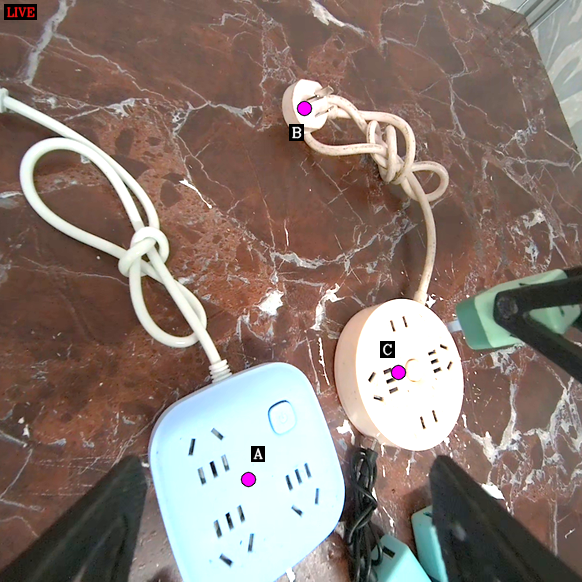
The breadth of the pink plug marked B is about 33 millimetres.
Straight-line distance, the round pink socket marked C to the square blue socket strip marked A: 123 millimetres.
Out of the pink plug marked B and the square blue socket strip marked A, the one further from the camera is the pink plug.
